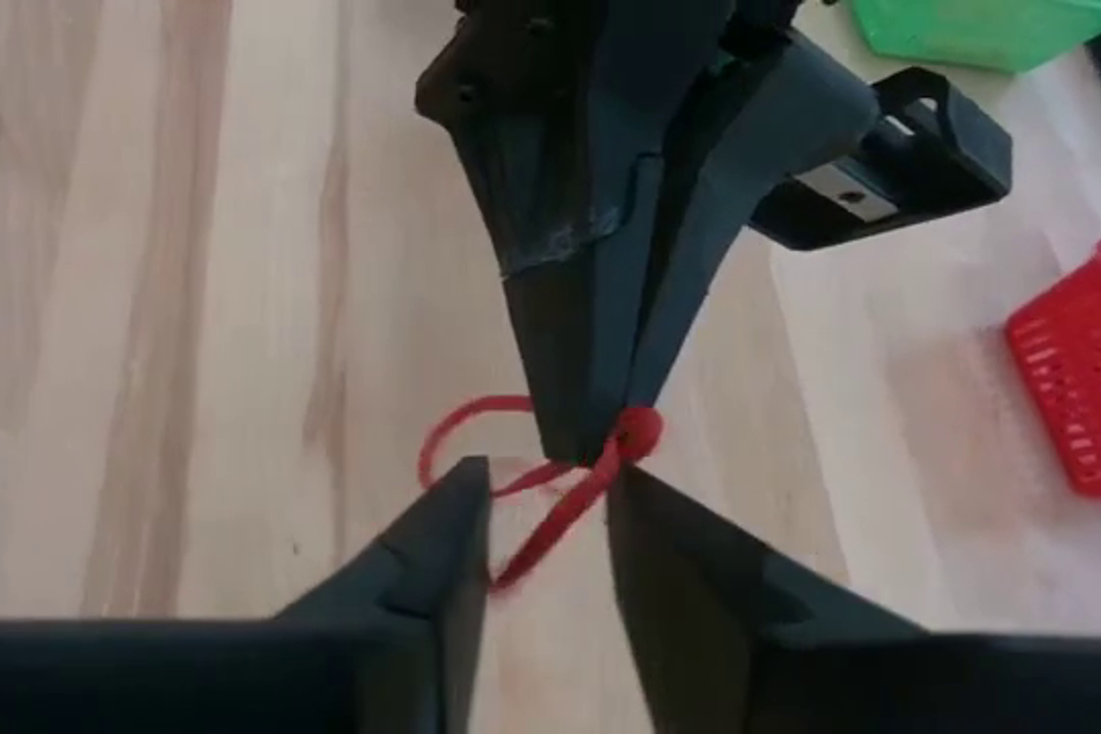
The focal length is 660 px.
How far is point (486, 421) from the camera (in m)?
0.23
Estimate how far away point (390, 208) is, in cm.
25.5
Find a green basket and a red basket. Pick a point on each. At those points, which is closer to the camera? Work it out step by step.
Green basket: at (993, 33), depth ≈ 36.3 cm
Red basket: at (1075, 329), depth ≈ 28.5 cm
Comparison: 28.5 < 36.3
Answer: red basket
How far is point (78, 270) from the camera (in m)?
0.21
